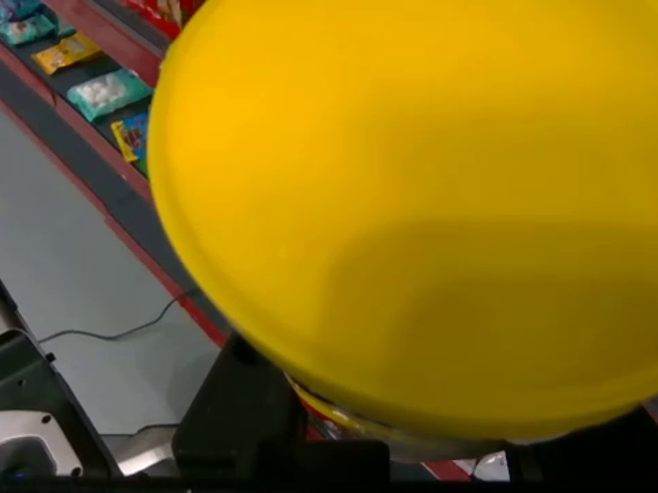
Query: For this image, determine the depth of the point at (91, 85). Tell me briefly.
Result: Estimated at 110 centimetres.
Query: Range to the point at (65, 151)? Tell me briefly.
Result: It's roughly 160 centimetres from the lens.
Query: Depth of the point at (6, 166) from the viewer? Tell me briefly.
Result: 167 centimetres, roughly.
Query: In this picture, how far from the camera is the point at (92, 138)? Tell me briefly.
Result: 107 centimetres or so.
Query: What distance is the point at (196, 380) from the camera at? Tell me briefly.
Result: It's about 124 centimetres away.
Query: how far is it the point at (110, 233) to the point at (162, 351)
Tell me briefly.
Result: The distance is about 46 centimetres.
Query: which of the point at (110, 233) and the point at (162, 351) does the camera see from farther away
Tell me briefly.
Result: The point at (110, 233) is deeper.
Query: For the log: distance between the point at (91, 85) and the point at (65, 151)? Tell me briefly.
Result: Around 61 centimetres, point to point.
